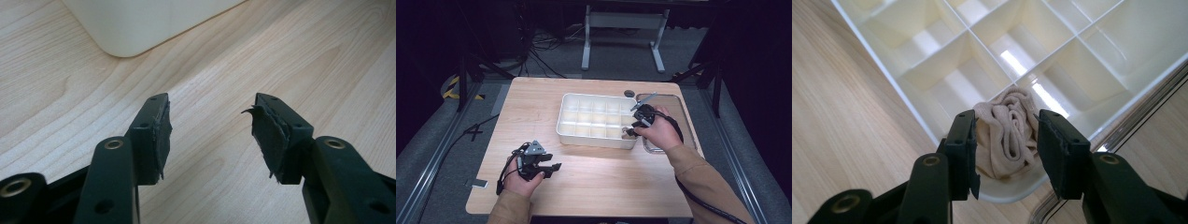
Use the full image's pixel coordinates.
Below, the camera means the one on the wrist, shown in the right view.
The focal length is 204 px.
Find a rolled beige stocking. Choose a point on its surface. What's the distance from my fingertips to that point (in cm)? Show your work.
Where the fingertips would meet: pixel (1006, 123), depth ≈ 11.2 cm
Rolled beige stocking: pixel (1006, 135), depth ≈ 12.9 cm
Ahead = object depth - fingertip depth = 12.9 - 11.2 = 1.7 cm
Right of the fingertips ≈ 0.2 cm
Down from the fingertips ≈ 0.9 cm
Distance = √(ahead² + right² + down²) = √(1.7² + 0.2² + 0.9²) = 1.9 cm
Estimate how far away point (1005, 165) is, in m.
0.129
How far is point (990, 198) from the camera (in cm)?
11.1
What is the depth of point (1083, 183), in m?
0.071
